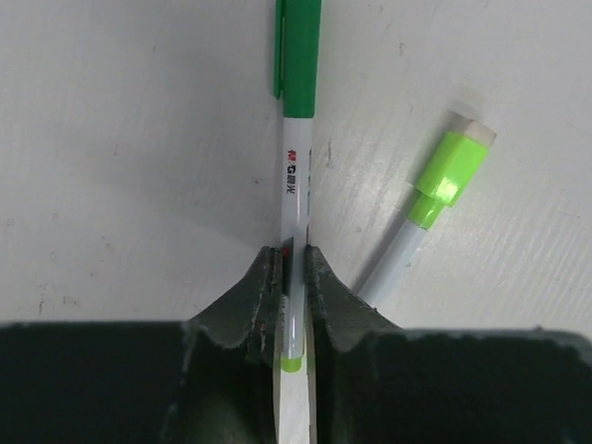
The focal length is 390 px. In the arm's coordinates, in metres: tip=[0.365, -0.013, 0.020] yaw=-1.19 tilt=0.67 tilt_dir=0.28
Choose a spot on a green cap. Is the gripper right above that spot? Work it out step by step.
Green cap: pixel (297, 14)
Going straight down, the gripper lands at: (295, 255)
Gap right in the picture ≈ 0.001 m
Gap up in the picture ≈ 0.084 m
Picture right, in the arm's axes = (cos(yaw), sin(yaw)) = (cos(-1.19), sin(-1.19)) = (0.372, -0.928)
Picture up, in the arm's axes = (-sin(yaw), cos(yaw)) = (0.928, 0.372)
Move = gap right × picture right + gap up × picture up = 0.001 × (0.372, -0.928) + 0.084 × (0.928, 0.372) = (0.078, 0.030) m
New position = tip + move = (0.365, -0.013) + (0.078, 0.030) = (0.443, 0.017) m
Length of the move = √(0.078² + 0.030²) = 0.084 m
Lined up (within 0.02 m)? 0.084 ≥ 0.02, so no
